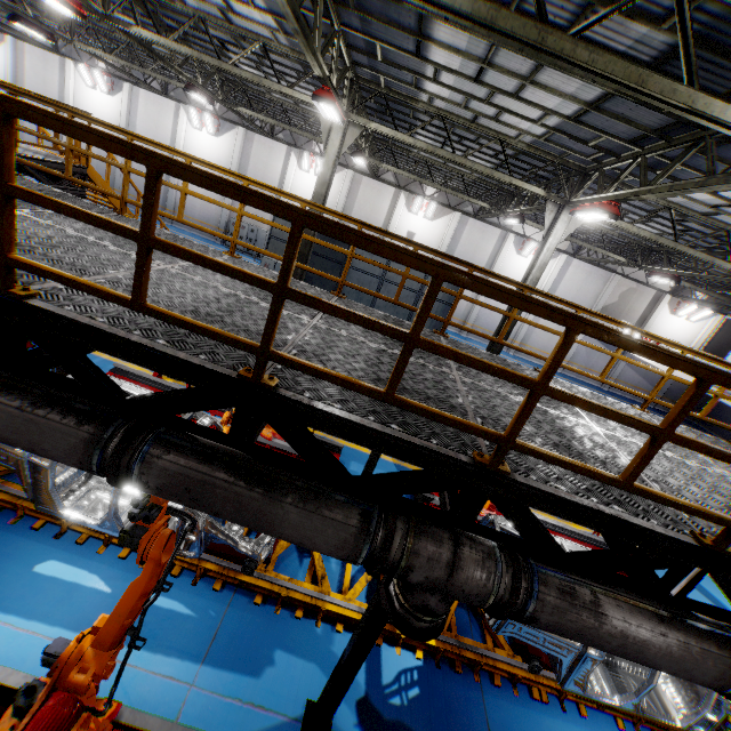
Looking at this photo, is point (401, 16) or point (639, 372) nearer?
point (401, 16)

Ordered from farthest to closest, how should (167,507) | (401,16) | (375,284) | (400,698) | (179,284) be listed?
(375,284) → (401,16) → (400,698) → (179,284) → (167,507)

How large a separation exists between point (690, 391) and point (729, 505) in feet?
8.63

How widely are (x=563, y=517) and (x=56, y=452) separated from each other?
3.88 meters

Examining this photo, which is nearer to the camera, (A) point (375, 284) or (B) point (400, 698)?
(B) point (400, 698)

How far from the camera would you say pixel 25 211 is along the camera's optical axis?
4.68m

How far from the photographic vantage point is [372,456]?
7.57m

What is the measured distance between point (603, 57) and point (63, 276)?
599 cm

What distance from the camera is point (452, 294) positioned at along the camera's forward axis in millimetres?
6332

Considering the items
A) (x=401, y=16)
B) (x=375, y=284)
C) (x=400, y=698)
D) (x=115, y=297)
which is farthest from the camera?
(x=375, y=284)

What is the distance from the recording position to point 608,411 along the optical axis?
266 centimetres

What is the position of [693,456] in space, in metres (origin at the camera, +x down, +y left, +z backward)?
(1.31, -4.75, -5.29)

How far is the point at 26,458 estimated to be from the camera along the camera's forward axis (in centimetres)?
484

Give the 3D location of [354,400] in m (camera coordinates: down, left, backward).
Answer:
(0.30, 0.09, -3.18)

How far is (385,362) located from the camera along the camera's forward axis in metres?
4.30

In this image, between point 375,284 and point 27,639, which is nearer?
point 27,639

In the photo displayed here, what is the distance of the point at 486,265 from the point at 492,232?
7.50ft

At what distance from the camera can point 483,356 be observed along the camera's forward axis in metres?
6.27

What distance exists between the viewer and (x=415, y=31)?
24.1ft

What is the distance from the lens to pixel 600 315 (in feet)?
20.5

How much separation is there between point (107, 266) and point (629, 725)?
991 cm

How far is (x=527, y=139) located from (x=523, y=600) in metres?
12.2

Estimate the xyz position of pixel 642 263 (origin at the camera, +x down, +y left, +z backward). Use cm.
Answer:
(-525, -1423, -1878)
